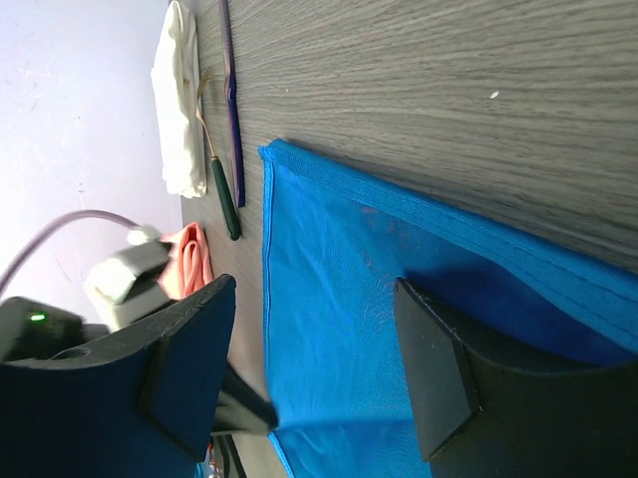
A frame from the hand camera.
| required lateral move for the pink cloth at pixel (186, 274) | left |
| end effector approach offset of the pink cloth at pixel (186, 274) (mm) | 216 |
